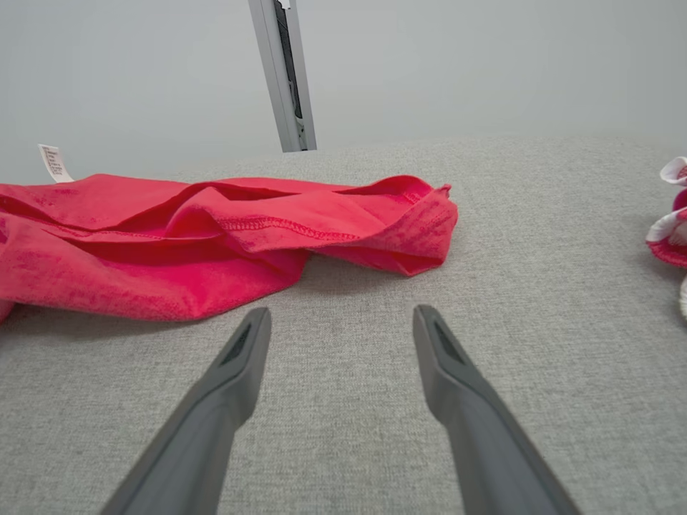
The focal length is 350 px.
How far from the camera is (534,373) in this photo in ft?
0.47

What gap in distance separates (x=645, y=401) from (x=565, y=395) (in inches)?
1.19

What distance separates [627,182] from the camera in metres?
0.26

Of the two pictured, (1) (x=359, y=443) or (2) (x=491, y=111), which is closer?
(1) (x=359, y=443)

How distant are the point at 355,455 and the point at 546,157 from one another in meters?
0.30

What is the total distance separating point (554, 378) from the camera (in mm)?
142

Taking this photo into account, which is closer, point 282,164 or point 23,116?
point 282,164

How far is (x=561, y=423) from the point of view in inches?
5.06

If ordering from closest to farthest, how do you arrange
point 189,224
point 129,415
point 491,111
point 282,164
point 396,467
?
point 396,467
point 129,415
point 189,224
point 282,164
point 491,111

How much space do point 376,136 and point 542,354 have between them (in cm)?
56.4

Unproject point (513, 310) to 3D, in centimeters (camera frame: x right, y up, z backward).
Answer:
(8.2, -2.6, -17.0)

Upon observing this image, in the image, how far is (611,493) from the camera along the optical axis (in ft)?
0.36

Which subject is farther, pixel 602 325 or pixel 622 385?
pixel 602 325

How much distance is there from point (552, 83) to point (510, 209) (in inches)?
18.90

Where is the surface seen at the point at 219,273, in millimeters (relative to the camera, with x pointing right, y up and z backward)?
(-68, -9, -192)

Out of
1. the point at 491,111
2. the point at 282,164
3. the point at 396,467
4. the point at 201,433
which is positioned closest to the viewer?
the point at 201,433

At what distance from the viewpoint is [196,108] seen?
2.032ft

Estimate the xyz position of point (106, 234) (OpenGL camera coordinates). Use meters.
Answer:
(-0.136, 0.013, -0.198)

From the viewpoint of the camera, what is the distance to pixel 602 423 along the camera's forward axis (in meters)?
0.13

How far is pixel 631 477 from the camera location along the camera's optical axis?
0.11 metres

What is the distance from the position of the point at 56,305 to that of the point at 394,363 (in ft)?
0.51

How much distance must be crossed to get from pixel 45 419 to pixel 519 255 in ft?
0.81

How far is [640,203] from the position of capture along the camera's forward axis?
240 mm
